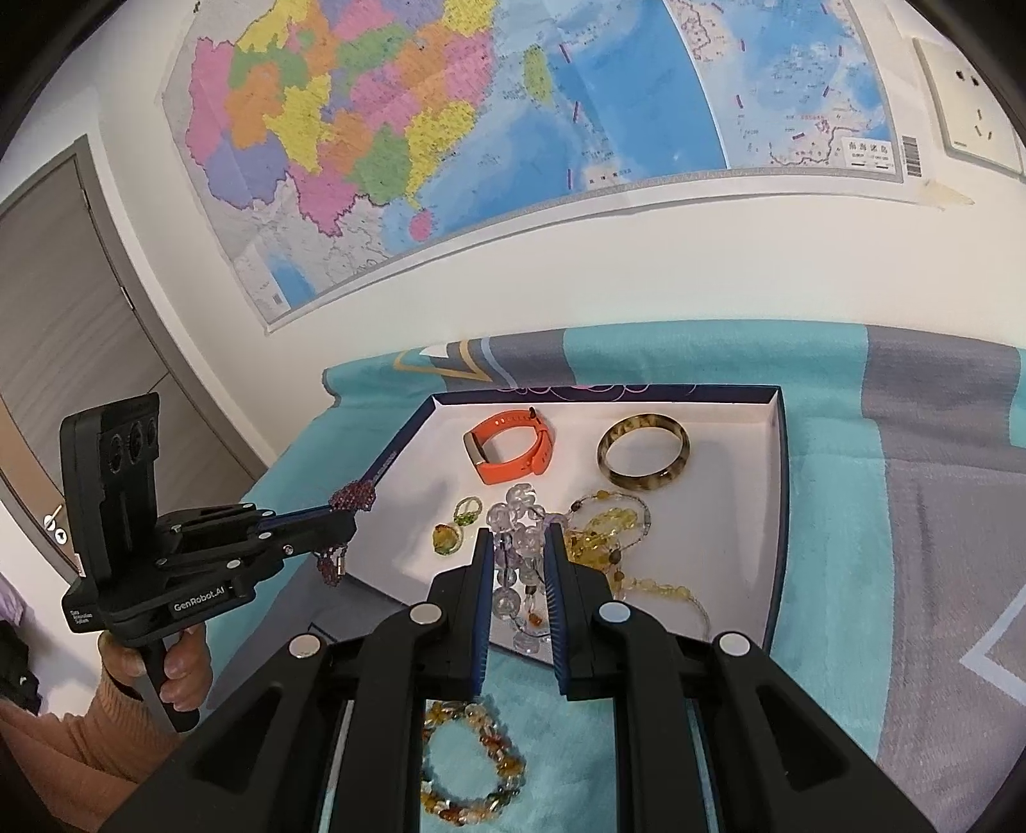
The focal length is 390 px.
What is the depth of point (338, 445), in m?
0.449
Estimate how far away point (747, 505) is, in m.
0.191
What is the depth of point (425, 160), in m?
0.276
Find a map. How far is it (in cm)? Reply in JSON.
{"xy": [344, 137], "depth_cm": 28.0}
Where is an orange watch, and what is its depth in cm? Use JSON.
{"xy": [536, 458], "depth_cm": 26.5}
